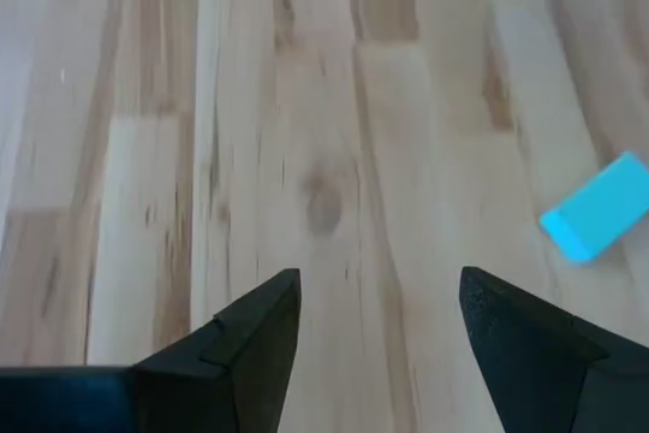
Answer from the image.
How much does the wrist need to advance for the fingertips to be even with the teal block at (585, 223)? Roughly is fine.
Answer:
Roughly 83 millimeters.
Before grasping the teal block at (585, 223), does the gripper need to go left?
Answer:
Nope.
